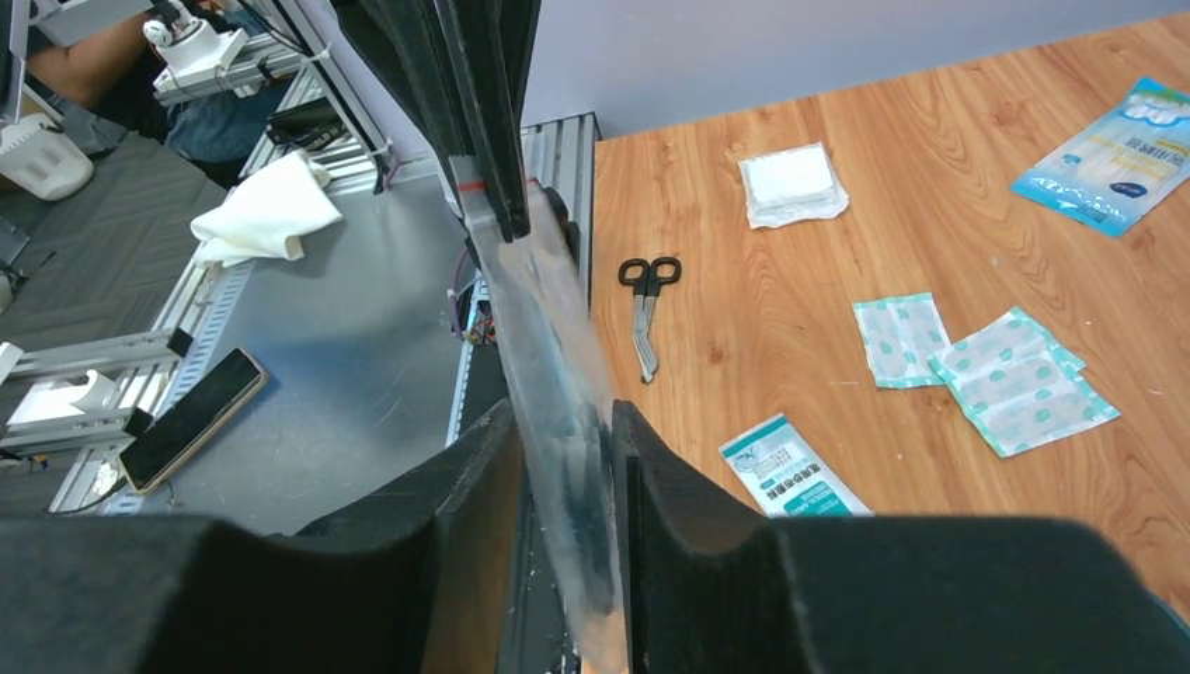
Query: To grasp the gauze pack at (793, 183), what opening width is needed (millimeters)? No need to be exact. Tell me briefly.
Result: Measured across, the gauze pack at (793, 183) comes to 89 mm.
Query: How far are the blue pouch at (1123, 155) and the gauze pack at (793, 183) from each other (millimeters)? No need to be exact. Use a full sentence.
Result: The blue pouch at (1123, 155) and the gauze pack at (793, 183) sit about 274 mm from each other.
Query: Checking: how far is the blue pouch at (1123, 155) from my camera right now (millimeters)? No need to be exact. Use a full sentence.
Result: The range from the camera to the blue pouch at (1123, 155) is 523 mm.
